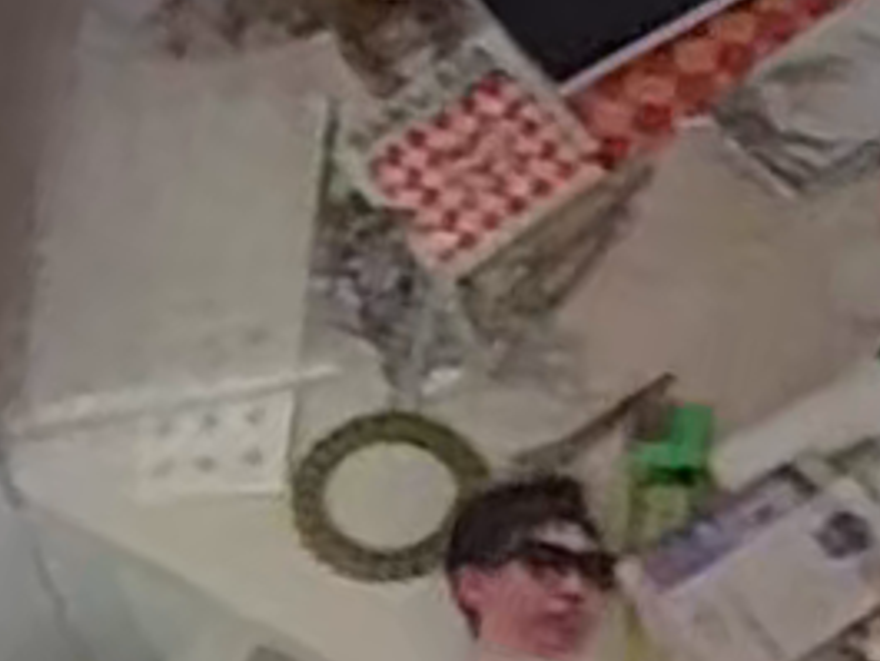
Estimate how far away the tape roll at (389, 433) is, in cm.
61.3
